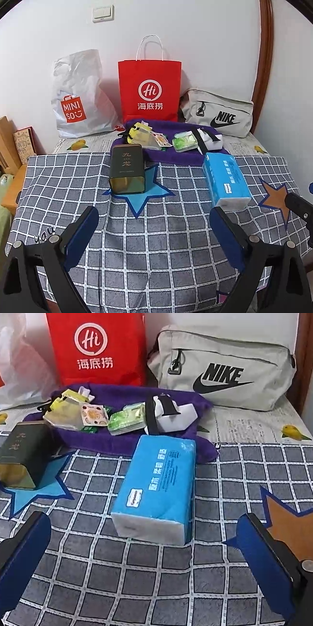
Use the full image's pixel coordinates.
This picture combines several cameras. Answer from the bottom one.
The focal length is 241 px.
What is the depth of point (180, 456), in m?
0.336
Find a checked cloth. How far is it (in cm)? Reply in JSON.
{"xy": [159, 591], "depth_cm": 24.0}
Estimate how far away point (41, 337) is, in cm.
65.0
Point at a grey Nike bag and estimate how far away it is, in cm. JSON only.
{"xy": [221, 369], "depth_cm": 51.3}
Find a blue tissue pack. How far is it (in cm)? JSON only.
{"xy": [159, 486], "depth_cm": 29.6}
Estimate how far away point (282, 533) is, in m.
0.281
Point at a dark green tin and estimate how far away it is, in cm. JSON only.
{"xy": [23, 455], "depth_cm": 35.6}
